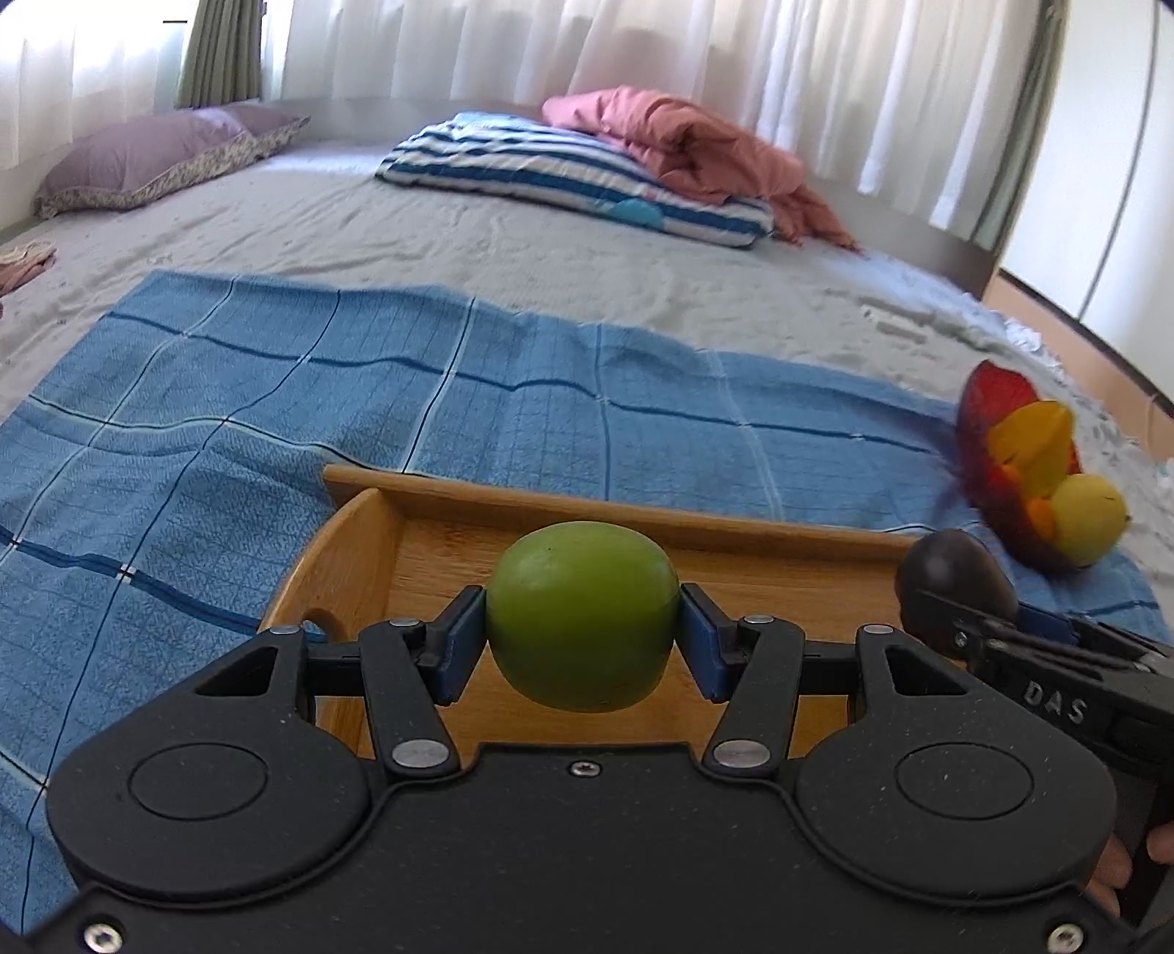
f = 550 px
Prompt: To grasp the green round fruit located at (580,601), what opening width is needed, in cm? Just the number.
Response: 4.6

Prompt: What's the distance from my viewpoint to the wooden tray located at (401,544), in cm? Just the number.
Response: 23.1

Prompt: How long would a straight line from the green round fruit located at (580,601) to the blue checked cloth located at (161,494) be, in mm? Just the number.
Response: 212

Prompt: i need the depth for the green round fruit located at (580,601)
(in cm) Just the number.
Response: 12.4

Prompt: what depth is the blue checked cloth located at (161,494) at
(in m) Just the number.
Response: 0.199

